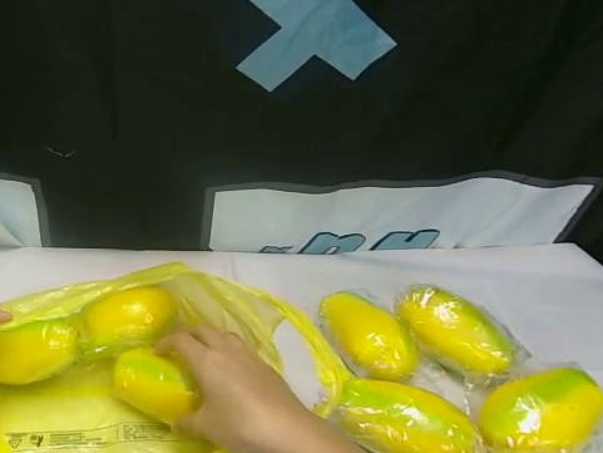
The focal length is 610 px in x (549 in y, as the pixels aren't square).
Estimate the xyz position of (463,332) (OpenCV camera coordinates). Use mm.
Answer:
(140, 105, 621)

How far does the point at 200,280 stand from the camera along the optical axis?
1.645 feet

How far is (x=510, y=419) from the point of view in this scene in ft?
1.842

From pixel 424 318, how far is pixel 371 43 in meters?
0.286

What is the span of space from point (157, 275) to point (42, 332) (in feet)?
0.386

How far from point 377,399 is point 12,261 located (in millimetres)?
426

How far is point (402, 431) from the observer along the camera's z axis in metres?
0.522

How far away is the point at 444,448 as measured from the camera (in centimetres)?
52.5

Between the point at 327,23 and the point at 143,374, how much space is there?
0.365 metres

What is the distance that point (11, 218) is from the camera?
0.651 meters

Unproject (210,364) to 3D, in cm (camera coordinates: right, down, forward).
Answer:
(-6.6, 11.3, 45.4)

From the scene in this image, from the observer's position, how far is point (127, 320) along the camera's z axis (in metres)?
0.547

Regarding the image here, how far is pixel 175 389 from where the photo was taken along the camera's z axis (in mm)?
503

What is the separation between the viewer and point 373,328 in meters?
0.598

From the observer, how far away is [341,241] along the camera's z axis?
767 mm

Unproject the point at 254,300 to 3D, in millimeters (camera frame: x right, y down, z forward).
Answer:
(-38, 67, 507)
